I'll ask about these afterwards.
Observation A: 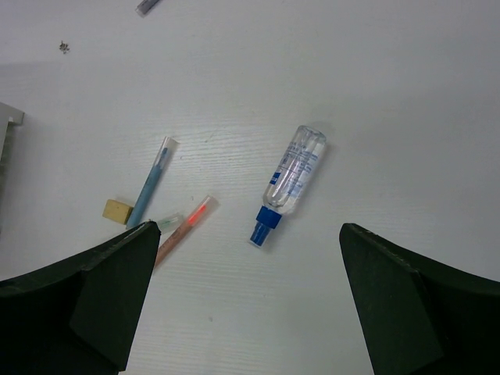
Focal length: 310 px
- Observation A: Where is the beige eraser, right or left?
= left
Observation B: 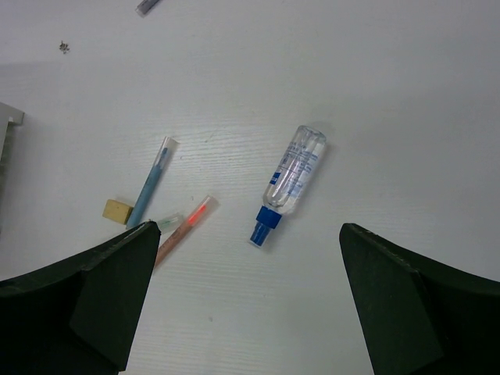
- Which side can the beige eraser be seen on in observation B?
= left
